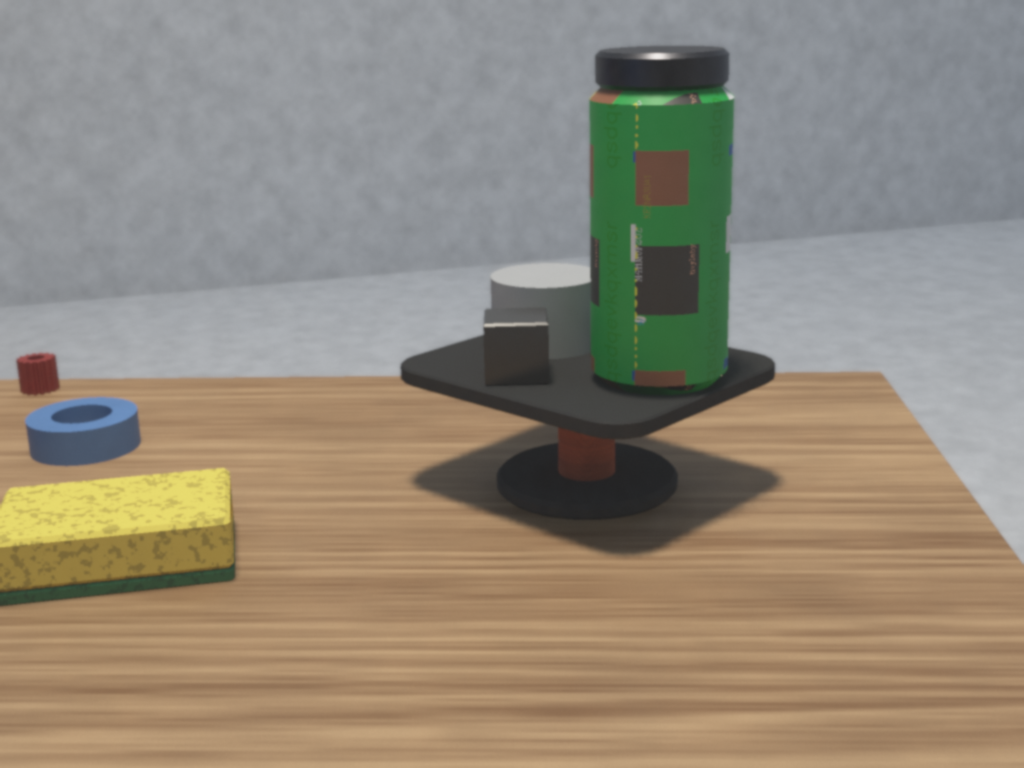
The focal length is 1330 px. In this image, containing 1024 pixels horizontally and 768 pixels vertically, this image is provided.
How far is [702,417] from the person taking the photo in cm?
74.5

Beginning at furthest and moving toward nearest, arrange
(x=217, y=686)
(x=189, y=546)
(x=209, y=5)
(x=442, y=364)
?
(x=209, y=5)
(x=442, y=364)
(x=189, y=546)
(x=217, y=686)

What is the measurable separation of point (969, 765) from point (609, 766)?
0.114 m

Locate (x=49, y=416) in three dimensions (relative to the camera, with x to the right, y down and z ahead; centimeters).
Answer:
(-24.9, 1.7, 71.5)

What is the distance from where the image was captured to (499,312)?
2.000 feet

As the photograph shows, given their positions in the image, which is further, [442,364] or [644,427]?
[442,364]

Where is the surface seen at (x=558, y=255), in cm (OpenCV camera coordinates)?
(14.4, -39.9, 412.3)

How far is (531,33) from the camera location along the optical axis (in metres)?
3.902

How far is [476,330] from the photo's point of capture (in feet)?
10.985

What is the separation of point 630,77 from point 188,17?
131.31 inches

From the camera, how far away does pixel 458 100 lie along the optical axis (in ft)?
12.785

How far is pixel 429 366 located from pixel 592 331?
86 millimetres

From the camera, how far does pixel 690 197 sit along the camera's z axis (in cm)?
55.0

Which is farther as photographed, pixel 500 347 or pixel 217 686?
pixel 500 347

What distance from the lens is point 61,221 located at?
3680mm

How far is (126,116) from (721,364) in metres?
3.353

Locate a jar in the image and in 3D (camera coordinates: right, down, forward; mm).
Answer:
(660, 217), at (62, -69, 552)

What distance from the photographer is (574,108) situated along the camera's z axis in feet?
13.135
